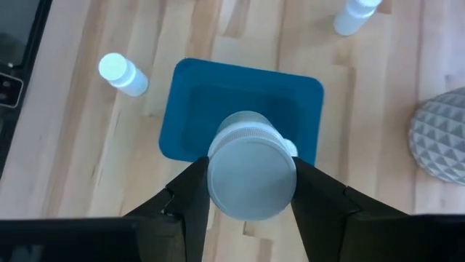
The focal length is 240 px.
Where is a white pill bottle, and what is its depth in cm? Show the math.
Position in the image: (252, 175)
Opposite edges: (209, 164), (296, 167)
Span in pixels = √((296 − 209)² + (167 − 164)²) = 87 px
Physical span ≈ 3.4 cm
Distance = focal length × physical span / span in pixels = 240 × 3.4 / 87 = 9.4 cm
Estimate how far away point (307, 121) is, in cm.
31.1
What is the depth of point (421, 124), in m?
0.32
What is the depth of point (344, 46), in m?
0.36
